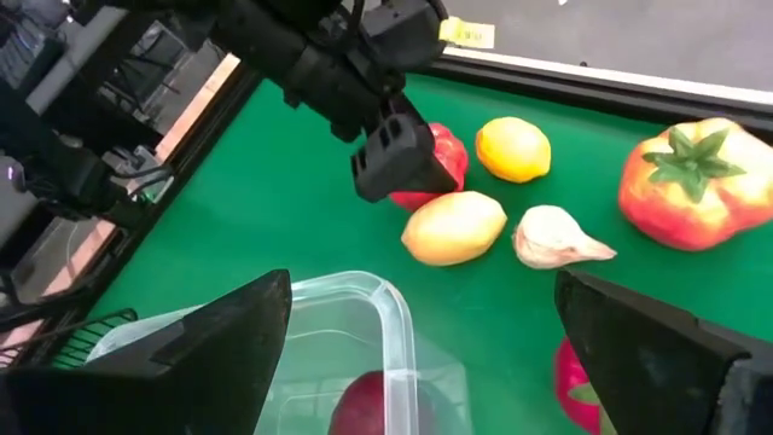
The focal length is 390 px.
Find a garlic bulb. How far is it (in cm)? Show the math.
Position in the image: (557, 236)
Edges: (558, 207), (567, 263)
Size in pixels = √((567 - 558)² + (263 - 207)²) = 57 px
Actual size ≈ 4.0 cm
Depth = focal length · actual size / size in pixels = 390 · 4.0 / 57 = 27.4 cm
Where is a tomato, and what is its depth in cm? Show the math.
Position in the image: (698, 183)
Edges: (695, 122), (695, 249)
Size in pixels = 249 - 122 = 127 px
Actual size ≈ 7.6 cm
Depth = focal length · actual size / size in pixels = 390 · 7.6 / 127 = 23.3 cm
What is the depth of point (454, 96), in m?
0.421
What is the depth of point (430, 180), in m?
0.301
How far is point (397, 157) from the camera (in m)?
0.245
